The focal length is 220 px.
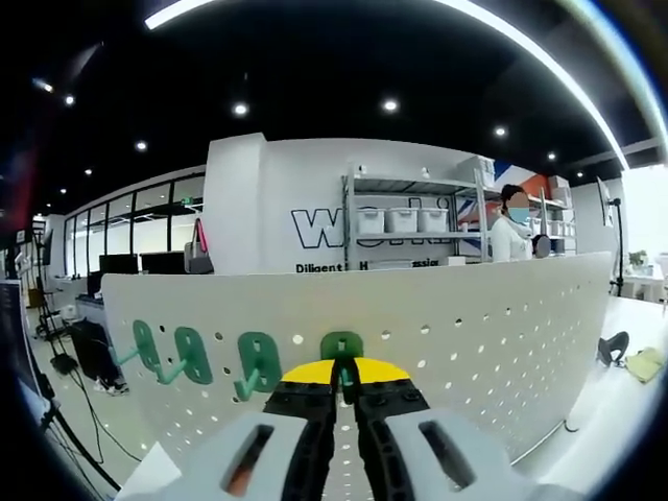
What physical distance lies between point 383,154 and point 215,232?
2236 millimetres

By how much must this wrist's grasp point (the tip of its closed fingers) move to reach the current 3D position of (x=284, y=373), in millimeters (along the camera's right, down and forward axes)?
(-32, 22, -6)

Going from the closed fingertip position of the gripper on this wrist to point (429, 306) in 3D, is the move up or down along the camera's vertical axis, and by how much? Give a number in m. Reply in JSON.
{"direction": "up", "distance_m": 0.019}

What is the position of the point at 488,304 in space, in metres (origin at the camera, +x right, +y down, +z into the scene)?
(0.105, 0.035, 0.127)

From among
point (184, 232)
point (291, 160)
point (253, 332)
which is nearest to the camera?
point (253, 332)

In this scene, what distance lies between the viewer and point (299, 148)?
250.1 centimetres

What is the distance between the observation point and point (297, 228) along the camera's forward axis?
2.512m

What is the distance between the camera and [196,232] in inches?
80.11

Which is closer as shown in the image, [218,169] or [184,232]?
[218,169]

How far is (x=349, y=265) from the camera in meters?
2.448

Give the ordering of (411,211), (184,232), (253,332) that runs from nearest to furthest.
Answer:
(253,332)
(411,211)
(184,232)

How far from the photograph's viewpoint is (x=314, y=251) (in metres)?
2.534

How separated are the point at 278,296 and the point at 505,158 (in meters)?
4.226

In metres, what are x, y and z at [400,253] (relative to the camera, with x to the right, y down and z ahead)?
(0.729, -0.025, 2.599)

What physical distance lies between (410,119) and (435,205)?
3.923 ft

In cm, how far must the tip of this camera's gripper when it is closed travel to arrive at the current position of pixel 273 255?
248.5

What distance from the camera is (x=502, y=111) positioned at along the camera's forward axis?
6.040 ft

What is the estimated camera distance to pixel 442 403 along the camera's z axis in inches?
5.03

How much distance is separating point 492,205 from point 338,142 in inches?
92.24

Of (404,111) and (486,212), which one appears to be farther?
(486,212)

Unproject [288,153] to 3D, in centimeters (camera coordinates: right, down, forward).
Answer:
(-63.9, -125.9, 249.1)

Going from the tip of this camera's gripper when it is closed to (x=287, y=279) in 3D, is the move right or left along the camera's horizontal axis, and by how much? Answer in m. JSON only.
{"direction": "left", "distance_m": 0.026}

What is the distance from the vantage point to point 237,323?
11.6 centimetres

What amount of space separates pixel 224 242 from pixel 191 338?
236.8 cm

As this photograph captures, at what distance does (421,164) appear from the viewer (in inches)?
103.23

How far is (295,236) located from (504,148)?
11.755 feet

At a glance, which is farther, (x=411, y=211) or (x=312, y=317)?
(x=411, y=211)
